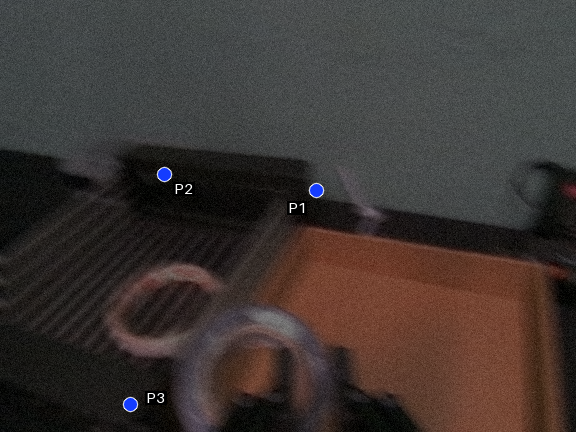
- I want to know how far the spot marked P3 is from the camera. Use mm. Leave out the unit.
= 213
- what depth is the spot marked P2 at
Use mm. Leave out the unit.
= 443
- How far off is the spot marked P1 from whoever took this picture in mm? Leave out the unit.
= 509
